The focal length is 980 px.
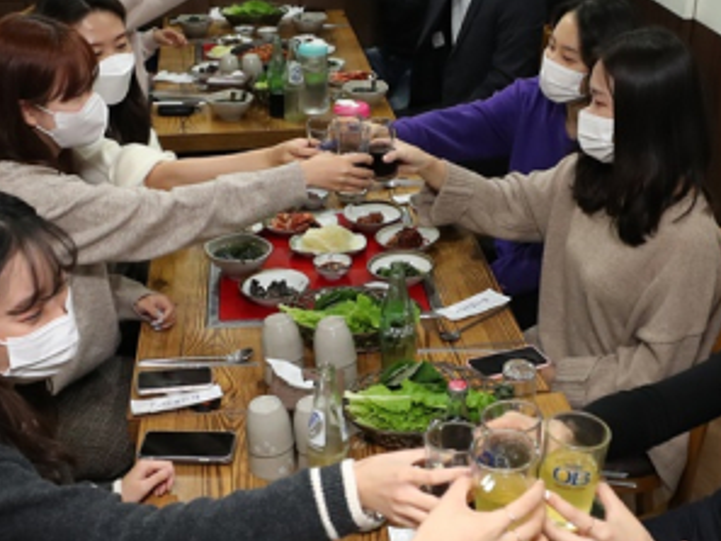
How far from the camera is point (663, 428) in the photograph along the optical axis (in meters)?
1.97

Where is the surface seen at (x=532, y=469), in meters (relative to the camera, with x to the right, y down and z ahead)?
(0.25, 0.29, 1.39)

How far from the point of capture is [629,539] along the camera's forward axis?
1312 mm

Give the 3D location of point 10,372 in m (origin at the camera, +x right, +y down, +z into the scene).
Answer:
(-0.56, 0.17, 1.69)

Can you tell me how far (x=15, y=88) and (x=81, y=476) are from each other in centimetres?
93

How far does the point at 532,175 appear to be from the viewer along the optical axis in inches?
108

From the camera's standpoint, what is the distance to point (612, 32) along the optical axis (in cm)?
271

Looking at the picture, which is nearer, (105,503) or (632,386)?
(105,503)

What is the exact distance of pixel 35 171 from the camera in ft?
8.09

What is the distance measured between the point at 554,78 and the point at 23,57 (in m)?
1.39

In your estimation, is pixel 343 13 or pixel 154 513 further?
pixel 343 13

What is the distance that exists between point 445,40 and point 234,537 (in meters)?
3.54

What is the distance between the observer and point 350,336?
2088mm

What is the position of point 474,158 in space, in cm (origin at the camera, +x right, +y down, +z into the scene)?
(39, -38, 331)

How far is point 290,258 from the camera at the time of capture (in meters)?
2.75

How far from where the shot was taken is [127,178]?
295 centimetres

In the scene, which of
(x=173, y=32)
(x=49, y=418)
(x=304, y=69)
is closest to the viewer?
(x=49, y=418)

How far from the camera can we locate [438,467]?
1.48 metres

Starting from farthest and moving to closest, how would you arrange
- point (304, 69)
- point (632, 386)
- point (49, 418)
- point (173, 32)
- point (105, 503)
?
point (173, 32) > point (304, 69) > point (632, 386) > point (49, 418) > point (105, 503)

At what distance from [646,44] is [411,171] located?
0.76 metres

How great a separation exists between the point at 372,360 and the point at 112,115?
1446 millimetres

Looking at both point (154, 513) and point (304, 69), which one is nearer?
point (154, 513)

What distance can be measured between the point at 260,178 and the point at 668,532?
4.22ft
